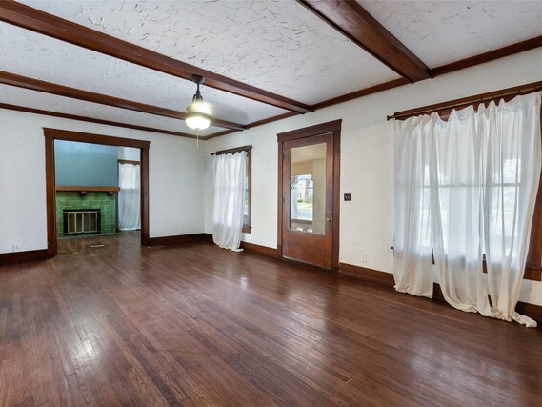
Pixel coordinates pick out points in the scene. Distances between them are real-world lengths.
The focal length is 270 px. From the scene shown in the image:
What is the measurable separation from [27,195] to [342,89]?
5695 mm

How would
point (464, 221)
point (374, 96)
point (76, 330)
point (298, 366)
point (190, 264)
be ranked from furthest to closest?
point (190, 264)
point (374, 96)
point (464, 221)
point (76, 330)
point (298, 366)

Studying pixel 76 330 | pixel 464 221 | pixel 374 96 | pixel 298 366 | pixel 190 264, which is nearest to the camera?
pixel 298 366

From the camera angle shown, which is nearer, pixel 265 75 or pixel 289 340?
pixel 289 340

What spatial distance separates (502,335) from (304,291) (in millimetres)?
1916

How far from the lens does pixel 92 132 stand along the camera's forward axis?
5448 mm

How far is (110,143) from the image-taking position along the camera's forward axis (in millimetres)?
5688

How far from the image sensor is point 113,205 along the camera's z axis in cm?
829

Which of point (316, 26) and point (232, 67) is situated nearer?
point (316, 26)

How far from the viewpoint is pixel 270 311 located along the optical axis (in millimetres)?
2892

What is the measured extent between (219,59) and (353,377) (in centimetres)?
319

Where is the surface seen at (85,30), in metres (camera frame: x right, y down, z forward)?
(-1.69, -1.57, 2.40)

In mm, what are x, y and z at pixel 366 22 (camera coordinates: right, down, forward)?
(775, -1482, 2267)

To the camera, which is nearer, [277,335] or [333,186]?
[277,335]

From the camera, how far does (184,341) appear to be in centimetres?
225

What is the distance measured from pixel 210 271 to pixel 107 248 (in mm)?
3167

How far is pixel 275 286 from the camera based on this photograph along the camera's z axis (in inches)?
146

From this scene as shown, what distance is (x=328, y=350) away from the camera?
2.18 meters

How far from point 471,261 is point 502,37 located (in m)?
2.20

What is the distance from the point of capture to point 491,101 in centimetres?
288

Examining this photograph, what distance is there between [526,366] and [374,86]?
330 centimetres

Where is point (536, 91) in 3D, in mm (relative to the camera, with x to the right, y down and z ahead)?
(2509, -1064, 2691)

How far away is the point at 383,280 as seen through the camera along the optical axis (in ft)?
12.5
